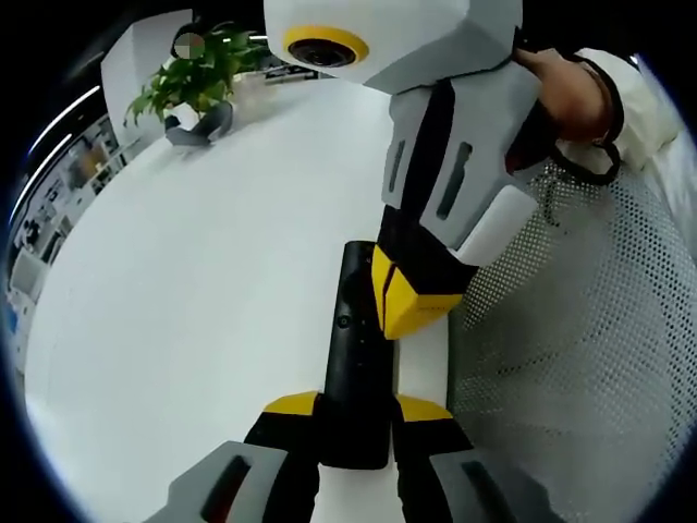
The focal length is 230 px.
i need the depth for the remote control at column 354, row 360
In inches, please.
4.9
closer one? point column 274, row 243 / point column 210, row 295
point column 210, row 295
Distance of point column 447, row 202 from the lens (inches)?
2.7
Is point column 465, row 343 nearer than 3 inches to the camera or not? (yes/no)
no
I'm trying to tell which is farther from the camera, point column 260, row 320 or point column 398, row 392.
point column 260, row 320
What's the distance between point column 274, row 243 and the remote control at column 354, row 360 (inches)?
4.9
